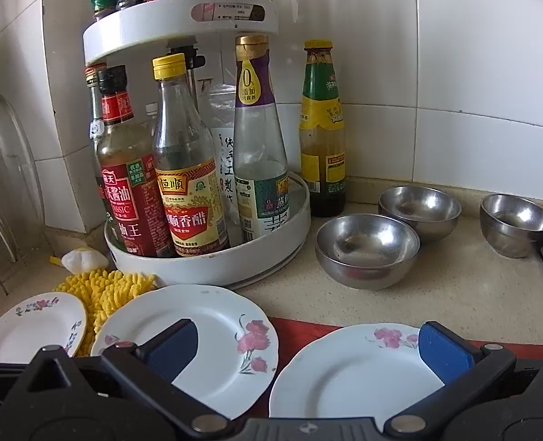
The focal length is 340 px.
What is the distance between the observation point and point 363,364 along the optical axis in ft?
0.845

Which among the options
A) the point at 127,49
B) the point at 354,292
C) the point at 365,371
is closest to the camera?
the point at 365,371

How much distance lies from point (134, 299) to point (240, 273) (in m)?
0.121

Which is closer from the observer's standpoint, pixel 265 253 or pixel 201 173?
pixel 201 173

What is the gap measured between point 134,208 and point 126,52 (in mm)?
170

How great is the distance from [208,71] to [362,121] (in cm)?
28.6

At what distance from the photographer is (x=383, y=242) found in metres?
0.377

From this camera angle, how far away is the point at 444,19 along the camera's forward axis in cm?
38.3

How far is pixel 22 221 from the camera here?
0.430 m

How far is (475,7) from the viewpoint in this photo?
1.159ft

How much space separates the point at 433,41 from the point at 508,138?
187mm

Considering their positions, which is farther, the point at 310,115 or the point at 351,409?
the point at 310,115

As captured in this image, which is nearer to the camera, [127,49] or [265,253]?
[127,49]

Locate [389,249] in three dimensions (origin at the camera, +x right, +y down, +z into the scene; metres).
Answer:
(0.134, 0.032, 0.367)

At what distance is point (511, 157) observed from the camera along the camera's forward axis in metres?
0.427

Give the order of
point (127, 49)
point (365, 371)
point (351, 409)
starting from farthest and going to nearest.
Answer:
point (127, 49)
point (365, 371)
point (351, 409)

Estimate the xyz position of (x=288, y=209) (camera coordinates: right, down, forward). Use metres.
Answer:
(0.020, -0.012, 0.395)

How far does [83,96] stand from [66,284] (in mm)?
269

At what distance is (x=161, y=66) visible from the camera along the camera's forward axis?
0.282 metres

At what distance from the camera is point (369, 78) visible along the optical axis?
0.471 meters

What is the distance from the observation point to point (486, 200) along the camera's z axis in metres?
0.406

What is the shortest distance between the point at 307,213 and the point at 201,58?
9.61 inches

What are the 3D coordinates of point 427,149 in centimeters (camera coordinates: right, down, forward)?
(24.1, -11.5, 48.3)
